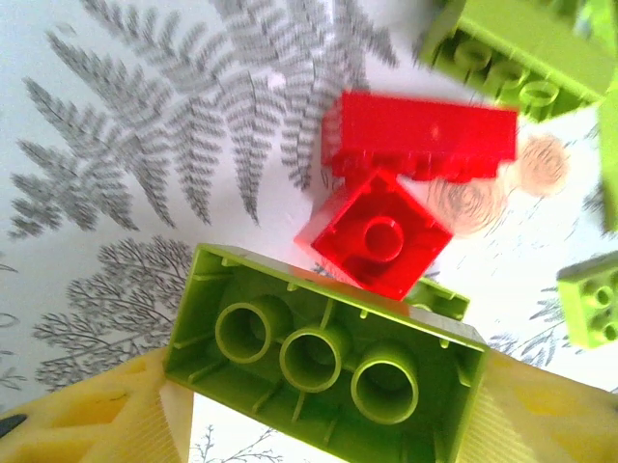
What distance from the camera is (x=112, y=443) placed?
0.063 m

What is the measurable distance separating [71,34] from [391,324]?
144mm

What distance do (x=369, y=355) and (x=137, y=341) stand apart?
92 millimetres

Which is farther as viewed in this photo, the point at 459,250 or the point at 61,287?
the point at 459,250

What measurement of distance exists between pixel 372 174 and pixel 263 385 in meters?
0.066

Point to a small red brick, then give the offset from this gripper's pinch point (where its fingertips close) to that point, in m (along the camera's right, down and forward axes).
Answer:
(379, 236), offset (0.019, -0.033, 0.023)

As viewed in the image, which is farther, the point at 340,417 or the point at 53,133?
the point at 53,133

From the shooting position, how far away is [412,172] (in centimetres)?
13.1

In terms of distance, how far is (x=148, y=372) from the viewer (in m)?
0.080

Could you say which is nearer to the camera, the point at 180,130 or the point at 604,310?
the point at 180,130

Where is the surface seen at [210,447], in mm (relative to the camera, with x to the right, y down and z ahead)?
(-38, 81, 140)

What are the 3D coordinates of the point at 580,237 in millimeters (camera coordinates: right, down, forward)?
(123, 3, 171)

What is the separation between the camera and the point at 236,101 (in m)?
0.142

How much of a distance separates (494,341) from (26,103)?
0.203 meters

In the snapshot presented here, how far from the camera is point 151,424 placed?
76 mm

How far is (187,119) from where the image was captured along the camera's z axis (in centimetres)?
13.8

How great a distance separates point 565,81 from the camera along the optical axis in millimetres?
134

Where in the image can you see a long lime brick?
[323,352]

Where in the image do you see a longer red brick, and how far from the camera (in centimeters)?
[420, 135], 12.3 centimeters

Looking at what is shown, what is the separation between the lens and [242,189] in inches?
5.61
